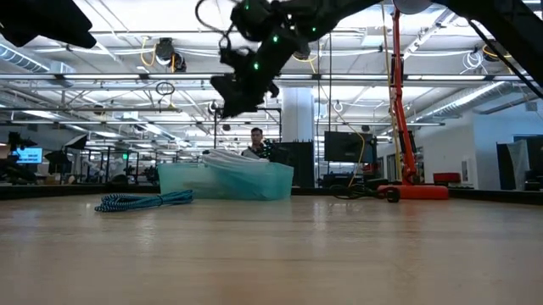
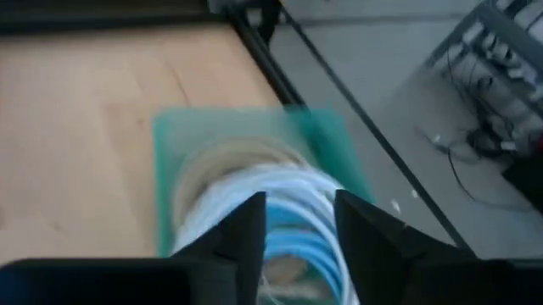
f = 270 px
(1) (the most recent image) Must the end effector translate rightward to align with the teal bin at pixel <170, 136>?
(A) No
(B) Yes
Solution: A
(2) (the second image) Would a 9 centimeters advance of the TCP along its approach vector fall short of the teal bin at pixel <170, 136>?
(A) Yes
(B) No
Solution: A
